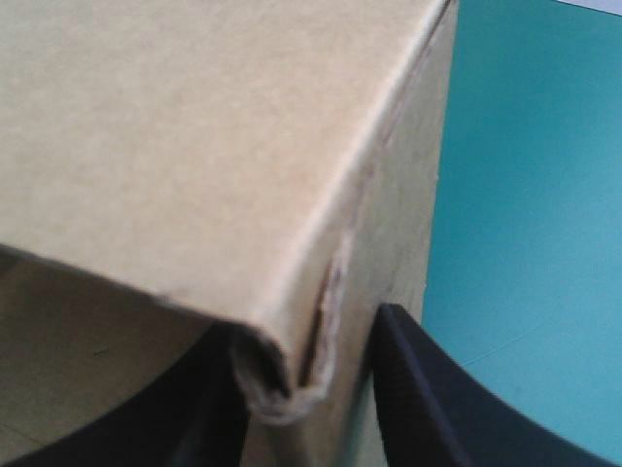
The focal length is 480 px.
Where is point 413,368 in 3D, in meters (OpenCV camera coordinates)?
(0.019, 0.029, 0.088)

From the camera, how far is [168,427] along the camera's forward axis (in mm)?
68

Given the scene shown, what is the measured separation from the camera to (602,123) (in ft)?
1.039

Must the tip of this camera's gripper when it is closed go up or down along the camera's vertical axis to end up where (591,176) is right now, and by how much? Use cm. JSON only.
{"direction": "up", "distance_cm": 5.3}

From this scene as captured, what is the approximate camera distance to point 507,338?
23.7 cm

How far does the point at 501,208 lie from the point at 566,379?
0.335 feet

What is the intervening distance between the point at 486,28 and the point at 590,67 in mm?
88

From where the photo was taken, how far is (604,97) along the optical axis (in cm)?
33.1

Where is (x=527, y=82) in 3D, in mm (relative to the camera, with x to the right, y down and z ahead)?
(158, -94, 353)

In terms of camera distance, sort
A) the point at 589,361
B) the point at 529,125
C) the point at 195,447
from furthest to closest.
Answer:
the point at 529,125 > the point at 589,361 > the point at 195,447

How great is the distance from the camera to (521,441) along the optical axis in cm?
6.6

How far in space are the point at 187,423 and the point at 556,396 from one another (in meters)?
0.203

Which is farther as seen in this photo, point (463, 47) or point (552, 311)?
point (463, 47)

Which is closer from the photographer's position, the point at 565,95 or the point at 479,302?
the point at 479,302

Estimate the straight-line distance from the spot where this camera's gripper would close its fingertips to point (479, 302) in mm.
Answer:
156

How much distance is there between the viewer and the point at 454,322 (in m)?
0.246

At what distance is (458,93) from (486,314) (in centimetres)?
17.9

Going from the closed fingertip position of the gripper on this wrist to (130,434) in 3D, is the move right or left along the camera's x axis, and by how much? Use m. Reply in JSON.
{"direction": "left", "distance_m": 0.026}

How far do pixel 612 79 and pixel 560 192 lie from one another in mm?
117

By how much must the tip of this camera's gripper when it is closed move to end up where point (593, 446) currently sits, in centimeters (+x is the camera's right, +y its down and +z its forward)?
(11.8, 6.7, 8.1)

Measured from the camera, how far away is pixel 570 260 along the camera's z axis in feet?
0.849

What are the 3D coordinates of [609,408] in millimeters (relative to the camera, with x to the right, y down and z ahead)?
(131, 86, 211)

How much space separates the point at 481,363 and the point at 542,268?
0.215 ft

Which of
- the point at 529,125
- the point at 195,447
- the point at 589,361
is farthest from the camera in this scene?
the point at 529,125

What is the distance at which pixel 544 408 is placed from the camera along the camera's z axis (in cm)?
21.5

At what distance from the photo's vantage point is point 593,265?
0.255m

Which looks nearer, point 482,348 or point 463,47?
point 482,348
